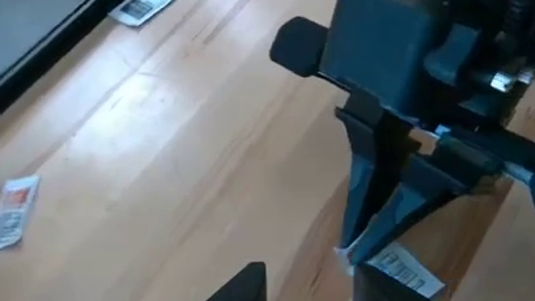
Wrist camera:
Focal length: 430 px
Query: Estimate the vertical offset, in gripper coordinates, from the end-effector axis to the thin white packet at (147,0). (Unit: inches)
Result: up by 4.4 in
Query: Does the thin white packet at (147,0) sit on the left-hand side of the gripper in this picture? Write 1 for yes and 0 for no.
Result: 1
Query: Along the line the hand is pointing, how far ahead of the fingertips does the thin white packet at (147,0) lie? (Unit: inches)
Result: about 15.1 in
